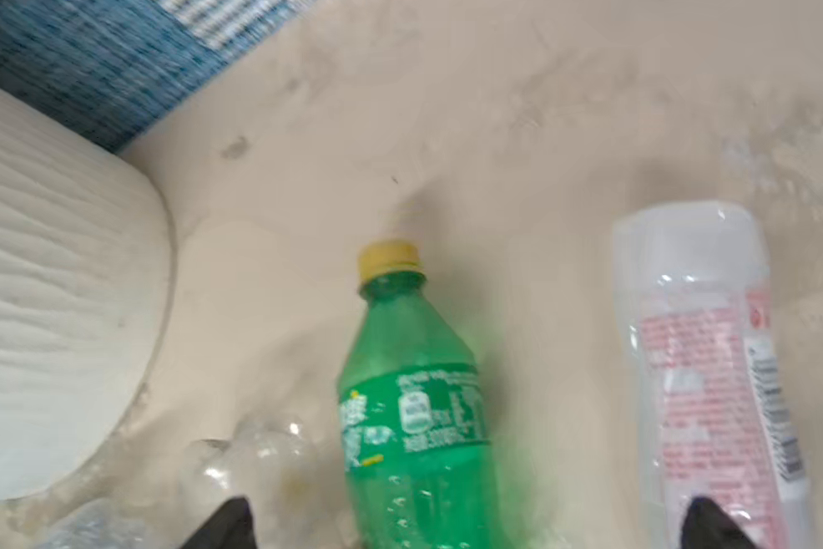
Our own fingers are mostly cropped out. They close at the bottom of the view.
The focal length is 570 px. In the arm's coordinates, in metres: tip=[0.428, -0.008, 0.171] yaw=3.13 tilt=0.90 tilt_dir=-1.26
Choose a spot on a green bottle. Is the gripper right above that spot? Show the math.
Green bottle: at (427, 482)
Going straight down, the gripper lands at: (607, 491)
Gap right in the picture ~ -0.058 m
Gap up in the picture ~ 0.004 m
Picture right, in the arm's axes = (cos(yaw), sin(yaw)) = (cos(3.13), sin(3.13)) = (-1.000, 0.012)
Picture up, in the arm's axes = (-sin(yaw), cos(yaw)) = (-0.012, -1.000)
Move = gap right * picture right + gap up * picture up = -0.058 * (-1.000, 0.012) + 0.004 * (-0.012, -1.000) = (0.058, -0.005) m
New position = tip + move = (0.428, -0.008) + (0.058, -0.005) = (0.486, -0.013) m
Distance to move = sqrt(0.058**2 + (-0.005)**2) = 0.058 m
Lined up (within 0.02 m)? 0.058 >= 0.02, so no
